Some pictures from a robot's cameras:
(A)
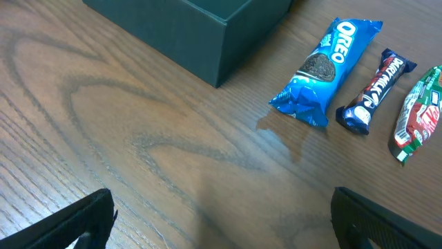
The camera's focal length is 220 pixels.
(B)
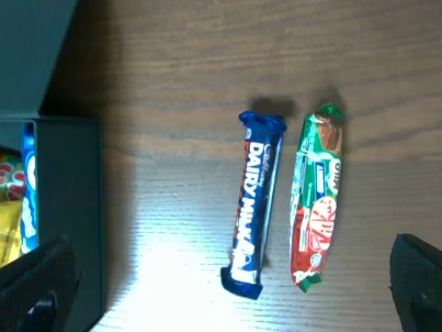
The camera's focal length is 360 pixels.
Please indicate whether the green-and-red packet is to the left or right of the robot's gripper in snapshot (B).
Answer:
right
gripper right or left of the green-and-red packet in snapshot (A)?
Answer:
left
